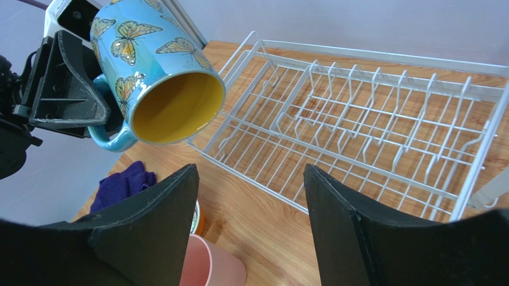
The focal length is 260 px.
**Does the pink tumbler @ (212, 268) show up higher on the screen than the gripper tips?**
no

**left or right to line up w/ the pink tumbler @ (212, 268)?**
left

